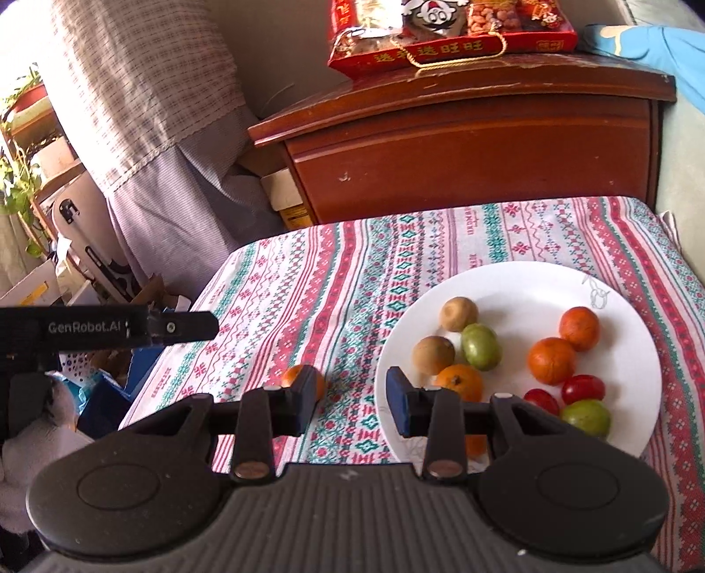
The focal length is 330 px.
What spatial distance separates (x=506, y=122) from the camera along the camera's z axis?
265 millimetres

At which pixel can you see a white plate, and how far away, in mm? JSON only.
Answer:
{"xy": [529, 282], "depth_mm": 241}

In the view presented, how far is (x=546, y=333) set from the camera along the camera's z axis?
0.209m

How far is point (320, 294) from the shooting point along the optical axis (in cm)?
33.8

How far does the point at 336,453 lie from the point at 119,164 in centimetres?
60.0

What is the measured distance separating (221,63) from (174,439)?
0.722 meters

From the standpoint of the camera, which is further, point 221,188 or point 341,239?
point 221,188

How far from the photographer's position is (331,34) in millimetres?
427

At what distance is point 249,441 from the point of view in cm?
6.7

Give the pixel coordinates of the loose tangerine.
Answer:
(293, 375)

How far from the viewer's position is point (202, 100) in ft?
1.599

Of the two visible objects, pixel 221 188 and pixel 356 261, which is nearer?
pixel 356 261

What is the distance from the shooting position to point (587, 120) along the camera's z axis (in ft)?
0.745

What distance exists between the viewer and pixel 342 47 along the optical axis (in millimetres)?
422

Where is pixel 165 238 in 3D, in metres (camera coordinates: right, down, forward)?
(-0.361, -0.115, 0.568)

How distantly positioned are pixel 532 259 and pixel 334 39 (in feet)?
1.516

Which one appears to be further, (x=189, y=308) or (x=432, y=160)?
(x=189, y=308)

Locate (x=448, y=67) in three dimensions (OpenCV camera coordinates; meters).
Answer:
(0.115, -0.265, 0.298)

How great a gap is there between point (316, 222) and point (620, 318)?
380 mm
